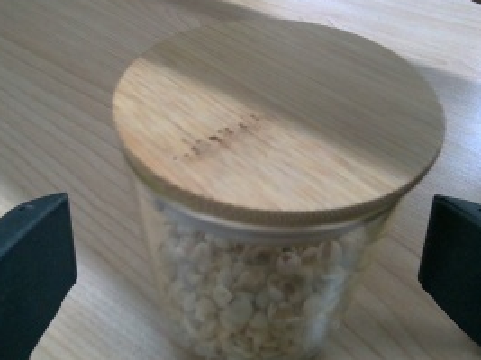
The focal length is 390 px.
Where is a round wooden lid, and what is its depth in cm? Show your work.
Location: (280, 119)
Edge pixels: (116, 122), (444, 122)
Size in the image = 444 - 116 = 328 px
True size ≈ 6.3 cm
Depth = focal length × true size / size in the image = 390 × 6.3 / 328 = 7.5 cm
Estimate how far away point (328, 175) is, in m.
0.07
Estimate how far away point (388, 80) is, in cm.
8.5
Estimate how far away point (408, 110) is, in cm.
7.7
